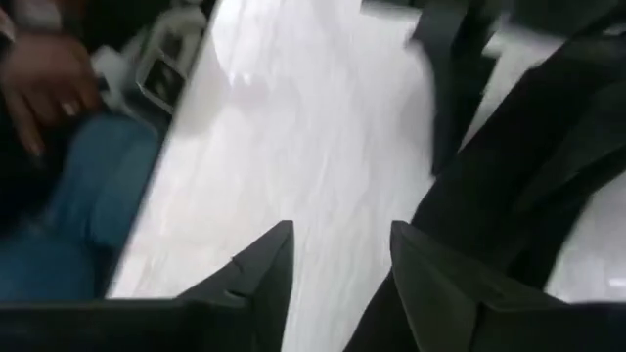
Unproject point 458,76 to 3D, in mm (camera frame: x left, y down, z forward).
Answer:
(-79, -54, 170)

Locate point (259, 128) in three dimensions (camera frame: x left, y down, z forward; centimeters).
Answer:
(4.0, -3.8, 24.6)

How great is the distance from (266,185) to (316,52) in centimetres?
11.7

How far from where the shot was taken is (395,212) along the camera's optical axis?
183 millimetres

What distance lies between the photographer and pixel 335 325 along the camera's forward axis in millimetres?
171

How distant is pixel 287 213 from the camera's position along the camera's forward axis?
0.209 meters

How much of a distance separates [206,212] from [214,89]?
11.7 cm

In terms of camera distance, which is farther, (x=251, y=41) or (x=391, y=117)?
(x=251, y=41)

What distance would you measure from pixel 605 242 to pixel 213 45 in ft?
1.069

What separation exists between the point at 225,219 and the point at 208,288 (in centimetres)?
16.9

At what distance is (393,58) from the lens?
226mm

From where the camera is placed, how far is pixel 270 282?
0.228 ft

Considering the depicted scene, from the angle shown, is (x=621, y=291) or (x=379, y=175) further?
(x=379, y=175)

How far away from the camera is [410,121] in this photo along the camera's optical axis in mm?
202

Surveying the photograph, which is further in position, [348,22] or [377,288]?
[348,22]

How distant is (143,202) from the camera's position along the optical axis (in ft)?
0.858

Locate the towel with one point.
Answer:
[518, 166]

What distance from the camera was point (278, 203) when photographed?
0.702 ft
